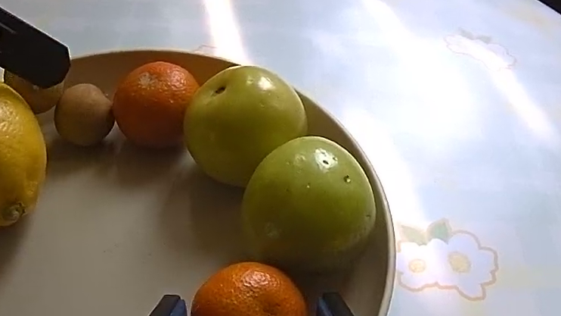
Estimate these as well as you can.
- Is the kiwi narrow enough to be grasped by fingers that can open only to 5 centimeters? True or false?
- True.
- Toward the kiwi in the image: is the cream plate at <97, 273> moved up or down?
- Up.
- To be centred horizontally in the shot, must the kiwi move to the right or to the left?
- Right.
